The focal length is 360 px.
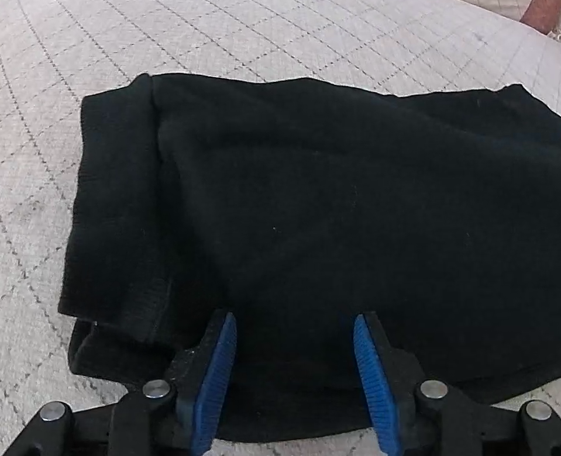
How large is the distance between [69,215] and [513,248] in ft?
0.670

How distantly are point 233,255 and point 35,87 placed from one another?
181 mm

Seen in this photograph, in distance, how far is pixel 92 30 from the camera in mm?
218

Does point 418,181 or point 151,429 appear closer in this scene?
point 151,429

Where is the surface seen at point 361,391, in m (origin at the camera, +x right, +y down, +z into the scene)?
(0.029, 0.060, 0.120)

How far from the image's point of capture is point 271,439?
0.110 metres

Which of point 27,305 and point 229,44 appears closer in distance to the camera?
point 27,305

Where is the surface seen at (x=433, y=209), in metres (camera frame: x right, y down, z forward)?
(0.065, -0.008, 0.143)

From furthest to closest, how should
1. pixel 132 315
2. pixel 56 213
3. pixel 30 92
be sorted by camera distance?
1. pixel 30 92
2. pixel 56 213
3. pixel 132 315

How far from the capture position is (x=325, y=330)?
0.122 meters

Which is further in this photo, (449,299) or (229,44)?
(229,44)

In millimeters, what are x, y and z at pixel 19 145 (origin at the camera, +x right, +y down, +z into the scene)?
(-145, -45, 157)

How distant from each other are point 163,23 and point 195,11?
0.030 m

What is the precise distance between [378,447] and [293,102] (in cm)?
14.6

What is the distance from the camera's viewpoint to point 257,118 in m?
0.146

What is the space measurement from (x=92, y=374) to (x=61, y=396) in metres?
0.020

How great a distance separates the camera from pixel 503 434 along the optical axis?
6.0 cm

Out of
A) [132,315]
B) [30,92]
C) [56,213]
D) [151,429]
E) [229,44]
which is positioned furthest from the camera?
[229,44]

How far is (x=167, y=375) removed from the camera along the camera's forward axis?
0.273 feet

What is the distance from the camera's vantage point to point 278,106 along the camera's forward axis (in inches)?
5.93

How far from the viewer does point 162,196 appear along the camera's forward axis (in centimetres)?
12.8

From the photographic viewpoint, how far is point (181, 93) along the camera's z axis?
0.469 feet

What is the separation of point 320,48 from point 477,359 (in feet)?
0.733
